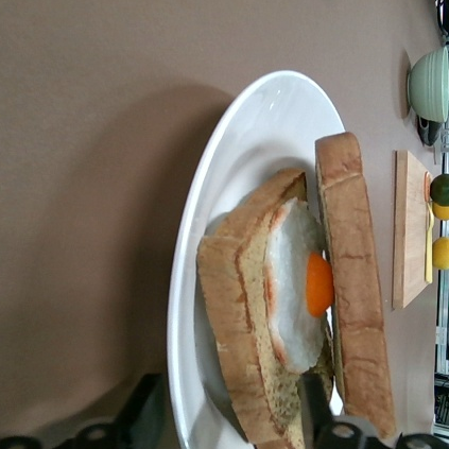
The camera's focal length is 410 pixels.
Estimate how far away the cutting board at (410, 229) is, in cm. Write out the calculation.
Physical size ≈ 23.8 cm
Opposite edges: (410, 153), (410, 301)
Size in pixels = 301 - 153 = 148 px
Depth = focal length · physical size / size in pixels = 410 · 23.8 / 148 = 65.9 cm
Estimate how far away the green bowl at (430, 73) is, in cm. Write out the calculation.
Physical size ≈ 10.3 cm
Opposite edges: (427, 118), (429, 53)
Size in pixels = √((429 - 427)² + (118 - 53)²) = 65 px
Depth = focal length · physical size / size in pixels = 410 · 10.3 / 65 = 65.0 cm
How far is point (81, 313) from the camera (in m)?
0.137
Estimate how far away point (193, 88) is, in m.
0.186
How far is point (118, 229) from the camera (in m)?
0.150
